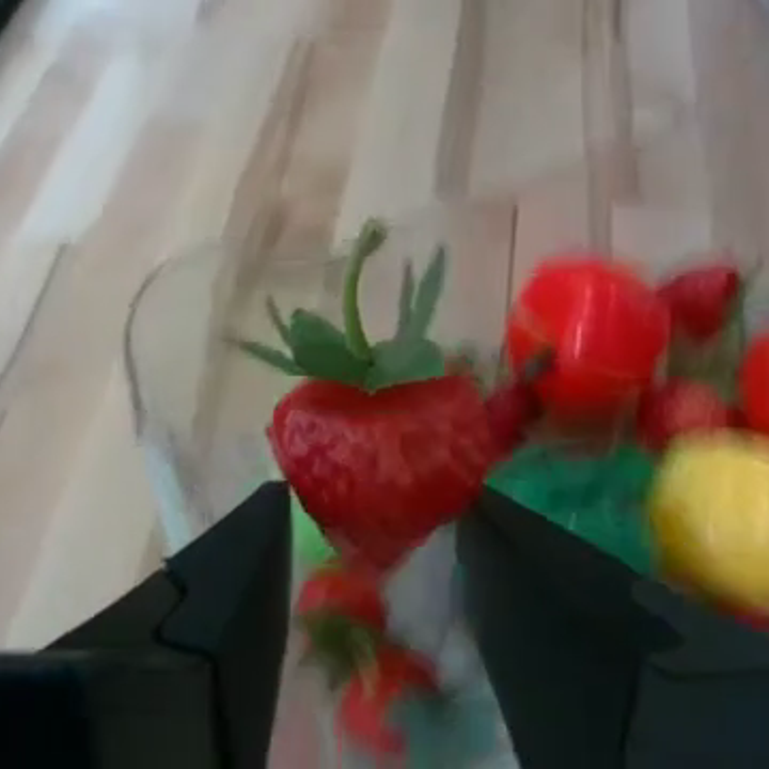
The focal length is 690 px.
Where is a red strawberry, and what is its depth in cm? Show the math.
Location: (699, 295)
Edge pixels: (692, 270), (720, 330)
Apparent span = sqrt((720 - 692)^2 + (330 - 270)^2) = 66 px
Real span ≈ 2.6 cm
Distance from the camera = focal length * real span / apparent span = 690 * 2.6 / 66 = 27.2 cm
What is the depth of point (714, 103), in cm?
35.6
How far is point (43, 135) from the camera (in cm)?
41.7
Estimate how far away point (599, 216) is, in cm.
32.9
